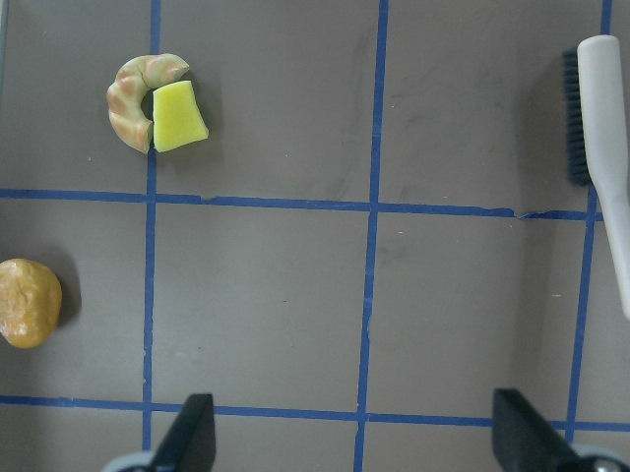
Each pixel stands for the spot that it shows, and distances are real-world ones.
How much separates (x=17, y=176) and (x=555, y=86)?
597mm

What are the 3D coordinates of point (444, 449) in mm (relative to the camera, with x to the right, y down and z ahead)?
(142, 250, 522)

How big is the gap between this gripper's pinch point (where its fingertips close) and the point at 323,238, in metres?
0.350

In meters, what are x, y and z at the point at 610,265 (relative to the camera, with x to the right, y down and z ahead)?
(0.322, 0.037, 0.504)

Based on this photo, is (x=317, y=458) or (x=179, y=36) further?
(x=317, y=458)

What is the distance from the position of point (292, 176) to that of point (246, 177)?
0.051 meters

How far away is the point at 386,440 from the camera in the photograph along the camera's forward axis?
20.56 inches

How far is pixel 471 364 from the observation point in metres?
0.514

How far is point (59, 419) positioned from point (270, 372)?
252mm

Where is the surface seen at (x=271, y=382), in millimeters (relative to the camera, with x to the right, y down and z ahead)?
(-57, 170, 518)

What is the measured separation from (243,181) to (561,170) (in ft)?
1.144

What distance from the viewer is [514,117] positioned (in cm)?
49.2

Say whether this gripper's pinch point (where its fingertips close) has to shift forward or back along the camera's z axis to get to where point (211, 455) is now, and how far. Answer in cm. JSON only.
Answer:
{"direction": "back", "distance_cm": 1.9}

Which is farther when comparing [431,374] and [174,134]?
[431,374]

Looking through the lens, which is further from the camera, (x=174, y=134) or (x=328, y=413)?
(x=328, y=413)

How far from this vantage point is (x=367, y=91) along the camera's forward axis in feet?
1.615

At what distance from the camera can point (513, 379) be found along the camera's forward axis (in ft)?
1.689

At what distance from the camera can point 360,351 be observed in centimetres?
51.5

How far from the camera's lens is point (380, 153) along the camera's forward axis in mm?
497

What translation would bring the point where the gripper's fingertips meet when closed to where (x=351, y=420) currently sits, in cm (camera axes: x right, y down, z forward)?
(2.5, 15.5, 36.2)

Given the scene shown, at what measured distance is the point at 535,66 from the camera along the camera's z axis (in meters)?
0.487

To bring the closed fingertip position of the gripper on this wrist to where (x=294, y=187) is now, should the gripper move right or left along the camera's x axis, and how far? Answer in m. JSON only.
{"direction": "left", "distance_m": 0.040}

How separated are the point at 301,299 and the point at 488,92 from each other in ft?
0.998

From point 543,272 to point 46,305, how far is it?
53.8 centimetres

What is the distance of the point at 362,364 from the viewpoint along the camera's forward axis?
1.692 ft
